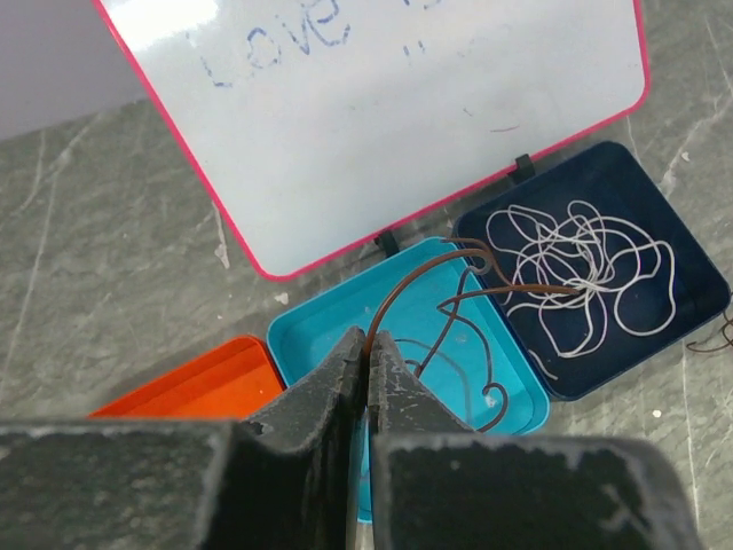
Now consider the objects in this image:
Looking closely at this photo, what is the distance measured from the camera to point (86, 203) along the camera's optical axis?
53.1cm

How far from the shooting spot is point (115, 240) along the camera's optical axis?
0.517 m

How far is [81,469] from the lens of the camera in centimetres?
3.3

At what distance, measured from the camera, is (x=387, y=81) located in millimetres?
419

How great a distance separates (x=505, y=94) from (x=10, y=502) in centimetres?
47.2

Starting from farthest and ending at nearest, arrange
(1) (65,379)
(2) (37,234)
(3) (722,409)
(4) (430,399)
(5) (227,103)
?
(2) (37,234), (1) (65,379), (3) (722,409), (5) (227,103), (4) (430,399)

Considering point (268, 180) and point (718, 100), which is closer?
point (268, 180)

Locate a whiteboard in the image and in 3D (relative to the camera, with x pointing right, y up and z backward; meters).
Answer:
(399, 116), at (0.029, 0.139, -0.432)

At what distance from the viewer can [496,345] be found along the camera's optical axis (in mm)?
456

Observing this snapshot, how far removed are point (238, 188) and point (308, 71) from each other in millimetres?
113

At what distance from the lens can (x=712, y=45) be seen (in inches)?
20.85

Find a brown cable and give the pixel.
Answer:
(404, 282)

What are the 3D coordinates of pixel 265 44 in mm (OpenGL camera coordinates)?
(-79, 181, -391)

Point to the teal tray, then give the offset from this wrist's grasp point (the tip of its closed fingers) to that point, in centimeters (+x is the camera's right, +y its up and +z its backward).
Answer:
[294,344], offset (-6.8, -4.7, -32.1)

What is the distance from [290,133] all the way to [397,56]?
0.363ft

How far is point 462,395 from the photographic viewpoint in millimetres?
447

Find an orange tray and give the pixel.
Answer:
(203, 384)

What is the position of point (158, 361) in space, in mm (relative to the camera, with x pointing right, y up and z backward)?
(-198, -82, -480)

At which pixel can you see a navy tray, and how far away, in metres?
[695,282], 0.437 metres

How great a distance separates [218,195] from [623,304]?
0.384 m

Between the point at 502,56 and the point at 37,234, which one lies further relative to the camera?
the point at 37,234

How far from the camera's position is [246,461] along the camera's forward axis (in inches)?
1.44
